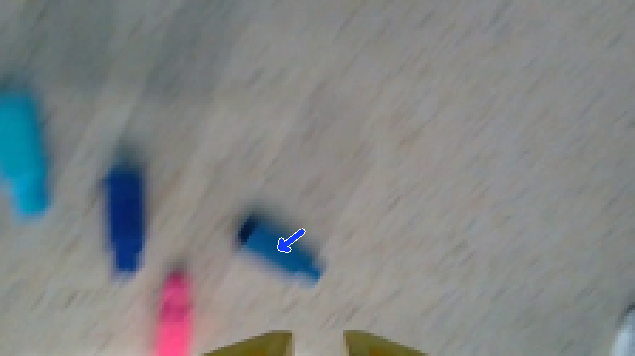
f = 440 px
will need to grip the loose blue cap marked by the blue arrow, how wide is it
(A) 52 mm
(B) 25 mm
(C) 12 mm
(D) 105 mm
(C)
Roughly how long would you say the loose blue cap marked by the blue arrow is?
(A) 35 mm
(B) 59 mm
(A)
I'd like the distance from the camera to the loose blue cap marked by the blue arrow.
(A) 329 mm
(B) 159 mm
(B)
